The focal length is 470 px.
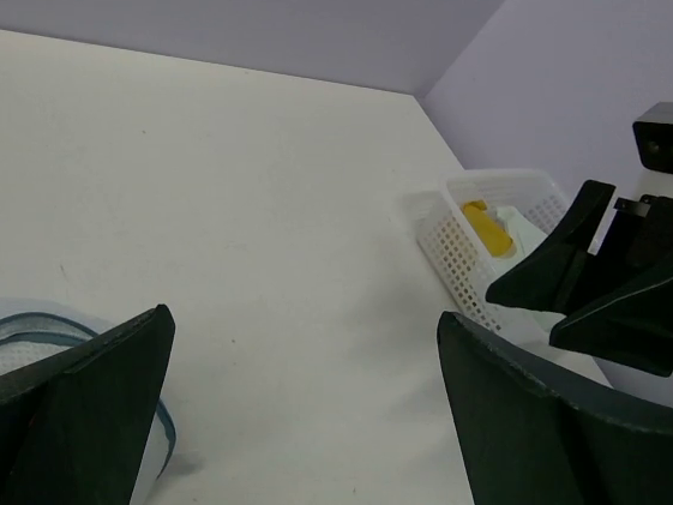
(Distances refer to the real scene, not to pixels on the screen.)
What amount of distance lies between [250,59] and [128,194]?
327 mm

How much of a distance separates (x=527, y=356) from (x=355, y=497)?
0.381 meters

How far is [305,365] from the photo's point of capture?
0.476 m

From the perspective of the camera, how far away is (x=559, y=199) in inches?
32.51

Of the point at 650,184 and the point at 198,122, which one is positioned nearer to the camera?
the point at 650,184

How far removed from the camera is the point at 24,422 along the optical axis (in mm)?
75

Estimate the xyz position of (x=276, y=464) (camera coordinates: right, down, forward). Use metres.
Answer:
(-0.053, 0.186, 0.404)

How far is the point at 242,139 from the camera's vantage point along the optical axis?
0.618m

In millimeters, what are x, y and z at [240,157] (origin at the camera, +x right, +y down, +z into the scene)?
(-122, -120, 597)

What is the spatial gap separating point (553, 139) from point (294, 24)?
0.489 meters

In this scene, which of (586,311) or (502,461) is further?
(586,311)

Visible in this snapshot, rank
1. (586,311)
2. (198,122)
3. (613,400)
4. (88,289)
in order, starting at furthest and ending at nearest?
(198,122), (88,289), (586,311), (613,400)

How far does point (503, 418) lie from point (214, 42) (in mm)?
665

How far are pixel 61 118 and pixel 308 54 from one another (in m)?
0.398

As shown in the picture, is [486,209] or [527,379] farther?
[486,209]

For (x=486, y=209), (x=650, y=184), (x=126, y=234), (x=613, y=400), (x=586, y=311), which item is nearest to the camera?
(x=613, y=400)

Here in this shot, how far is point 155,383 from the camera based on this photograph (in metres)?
0.133

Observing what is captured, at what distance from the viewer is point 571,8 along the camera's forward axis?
31.17 inches

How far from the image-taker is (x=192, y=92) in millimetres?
615

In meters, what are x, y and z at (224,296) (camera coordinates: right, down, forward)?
(-0.113, 0.045, 0.470)

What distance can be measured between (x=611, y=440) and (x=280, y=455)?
0.392m

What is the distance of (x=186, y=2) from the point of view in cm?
57.6

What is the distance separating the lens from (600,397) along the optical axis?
81mm
